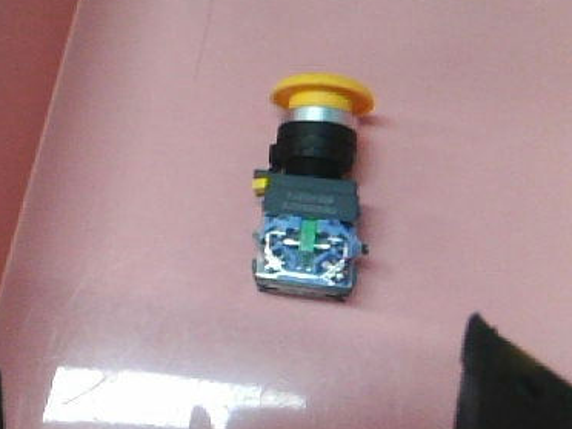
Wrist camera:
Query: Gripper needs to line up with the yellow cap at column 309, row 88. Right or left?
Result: Right.
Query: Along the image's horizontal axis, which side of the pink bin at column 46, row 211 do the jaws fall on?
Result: Right.
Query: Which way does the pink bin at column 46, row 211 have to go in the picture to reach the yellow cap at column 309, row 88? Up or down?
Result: Up.
